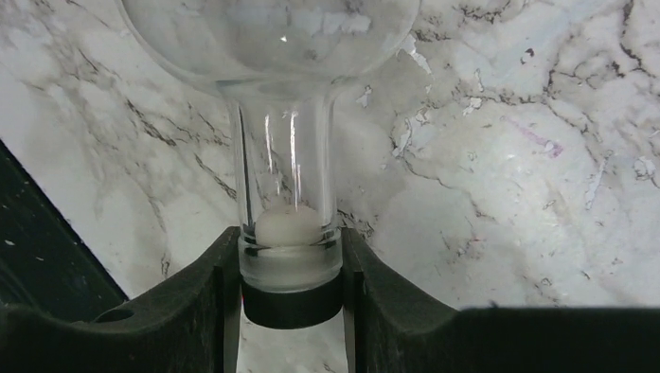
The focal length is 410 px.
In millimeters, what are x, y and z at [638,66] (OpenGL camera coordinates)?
(113, 44, -155)

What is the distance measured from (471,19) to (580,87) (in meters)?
0.049

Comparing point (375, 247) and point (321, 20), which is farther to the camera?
point (375, 247)

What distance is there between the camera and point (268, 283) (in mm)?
116

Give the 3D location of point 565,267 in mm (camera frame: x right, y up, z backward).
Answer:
(95, -33, -169)

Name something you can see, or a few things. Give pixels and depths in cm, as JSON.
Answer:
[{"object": "wine bottle", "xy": [286, 164], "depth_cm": 14.1}]

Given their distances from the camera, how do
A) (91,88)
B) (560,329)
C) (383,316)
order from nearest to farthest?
1. (560,329)
2. (383,316)
3. (91,88)

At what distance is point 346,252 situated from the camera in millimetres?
121

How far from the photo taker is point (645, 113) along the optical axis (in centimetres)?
15.7

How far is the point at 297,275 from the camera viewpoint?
4.55 inches

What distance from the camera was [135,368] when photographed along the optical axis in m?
0.051

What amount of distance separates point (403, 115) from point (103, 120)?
13.6 cm

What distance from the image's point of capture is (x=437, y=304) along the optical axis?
0.081 m

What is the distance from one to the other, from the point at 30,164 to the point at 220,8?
13.8cm

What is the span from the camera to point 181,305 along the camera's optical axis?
3.05 inches

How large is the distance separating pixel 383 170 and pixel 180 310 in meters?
0.114

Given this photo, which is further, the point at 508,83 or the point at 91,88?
the point at 91,88

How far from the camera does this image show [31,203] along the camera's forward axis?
0.652ft
